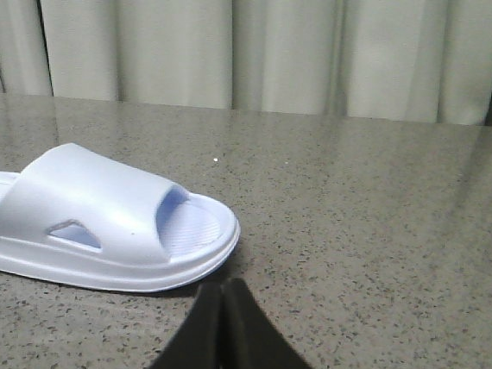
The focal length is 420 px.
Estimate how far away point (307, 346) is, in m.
0.21
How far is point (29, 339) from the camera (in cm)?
20.7
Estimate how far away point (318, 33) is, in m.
0.57
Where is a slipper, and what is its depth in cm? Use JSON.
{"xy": [85, 220], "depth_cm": 23.2}
